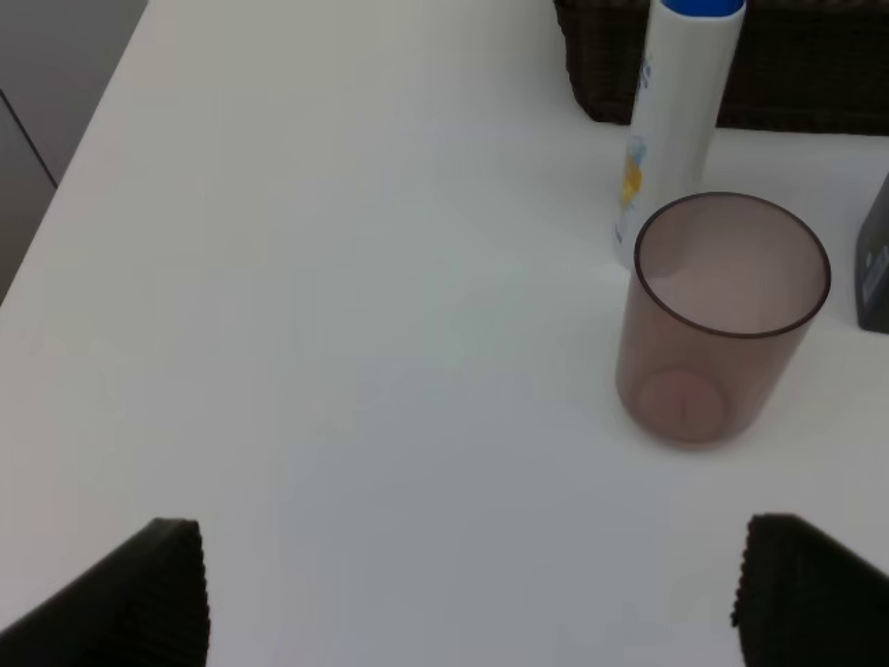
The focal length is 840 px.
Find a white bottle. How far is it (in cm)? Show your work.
Location: (674, 125)
Endpoints: (631, 123), (712, 138)
Size in pixels = √((712 − 631)² + (138 − 123)²) = 82 px
Physical size ≈ 3.4 cm
Depth = focal length × physical size ÷ size in pixels = 840 × 3.4 ÷ 82 = 34.8 cm
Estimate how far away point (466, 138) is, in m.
0.481
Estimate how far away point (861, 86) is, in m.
0.439
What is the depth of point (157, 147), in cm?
48.5
